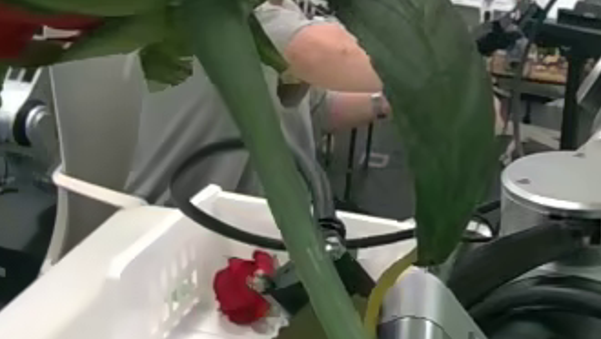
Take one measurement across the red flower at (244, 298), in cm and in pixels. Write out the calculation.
Real size ~ 6.9 cm
Edge pixels: (244, 259), (244, 323)
Size in pixels = 323 - 259 = 64 px
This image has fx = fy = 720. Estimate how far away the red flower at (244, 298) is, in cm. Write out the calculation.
Depth = focal length * real size / size in pixels = 720 * 6.9 / 64 = 77.6 cm
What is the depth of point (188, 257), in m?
0.82
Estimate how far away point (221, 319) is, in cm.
80.8
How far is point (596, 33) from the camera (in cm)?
123.9
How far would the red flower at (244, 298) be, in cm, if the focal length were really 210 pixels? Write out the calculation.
Depth = focal length * real size / size in pixels = 210 * 6.9 / 64 = 22.6 cm
